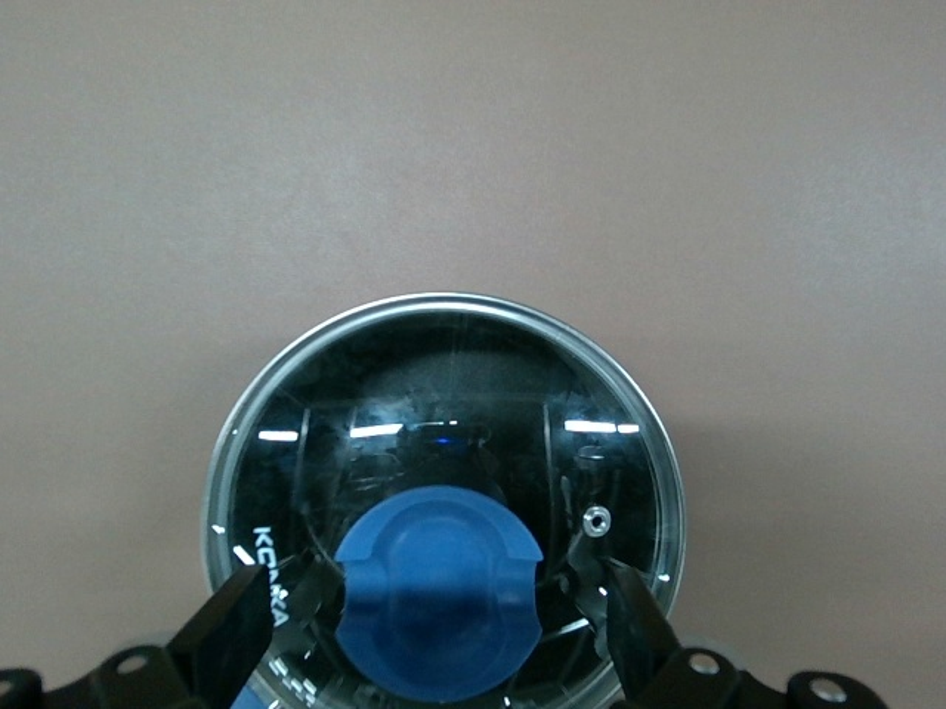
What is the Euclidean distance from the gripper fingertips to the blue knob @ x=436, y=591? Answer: 0.009 meters
